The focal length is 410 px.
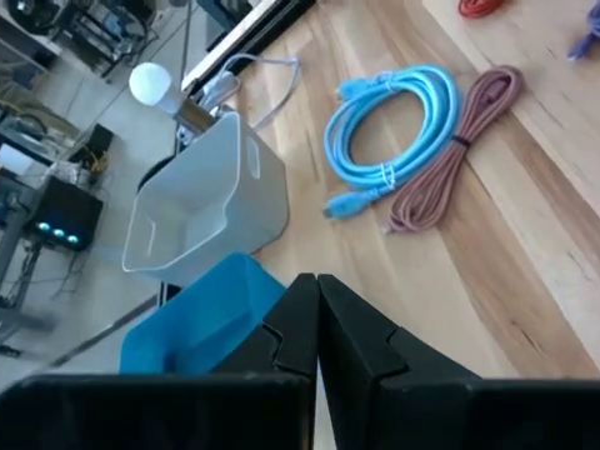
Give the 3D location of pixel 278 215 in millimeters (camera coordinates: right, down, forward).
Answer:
(-24, -10, 429)

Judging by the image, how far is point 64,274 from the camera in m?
3.38

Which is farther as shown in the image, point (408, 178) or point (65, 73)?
point (65, 73)

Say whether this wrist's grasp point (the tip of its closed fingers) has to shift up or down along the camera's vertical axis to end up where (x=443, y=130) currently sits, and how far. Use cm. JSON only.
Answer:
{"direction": "up", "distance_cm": 9.8}

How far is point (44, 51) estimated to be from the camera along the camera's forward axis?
16.098ft

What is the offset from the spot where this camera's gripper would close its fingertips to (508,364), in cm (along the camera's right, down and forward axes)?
(11.8, 6.3, 13.5)

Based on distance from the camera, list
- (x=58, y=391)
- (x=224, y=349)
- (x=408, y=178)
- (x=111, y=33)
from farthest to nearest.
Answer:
1. (x=111, y=33)
2. (x=224, y=349)
3. (x=408, y=178)
4. (x=58, y=391)

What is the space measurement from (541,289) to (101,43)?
19.437 ft

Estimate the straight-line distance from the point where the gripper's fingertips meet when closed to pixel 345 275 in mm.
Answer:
249

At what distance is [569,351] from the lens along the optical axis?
0.23 metres

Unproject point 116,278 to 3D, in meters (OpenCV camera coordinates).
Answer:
(-1.245, 0.360, 2.693)

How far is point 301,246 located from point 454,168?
160mm

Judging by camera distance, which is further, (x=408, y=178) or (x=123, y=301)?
(x=123, y=301)

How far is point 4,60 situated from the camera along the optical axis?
4597 mm

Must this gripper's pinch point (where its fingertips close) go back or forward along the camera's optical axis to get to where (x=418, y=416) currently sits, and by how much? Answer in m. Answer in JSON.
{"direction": "back", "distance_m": 0.063}

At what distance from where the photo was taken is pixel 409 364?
0.202 ft

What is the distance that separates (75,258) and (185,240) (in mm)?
3392

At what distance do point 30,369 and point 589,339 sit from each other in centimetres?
365.9

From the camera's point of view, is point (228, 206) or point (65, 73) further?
point (65, 73)

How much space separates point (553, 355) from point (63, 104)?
19.628 feet

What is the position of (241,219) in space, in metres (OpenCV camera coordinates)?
(-0.058, -0.006, 0.400)

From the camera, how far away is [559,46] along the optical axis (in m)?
0.32

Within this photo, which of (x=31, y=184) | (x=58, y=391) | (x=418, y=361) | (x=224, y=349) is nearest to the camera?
(x=58, y=391)

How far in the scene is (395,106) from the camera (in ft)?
1.34

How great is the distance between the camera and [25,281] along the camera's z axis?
3.12 meters

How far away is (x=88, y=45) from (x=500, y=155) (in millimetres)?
5792

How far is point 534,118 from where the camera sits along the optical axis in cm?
30.6
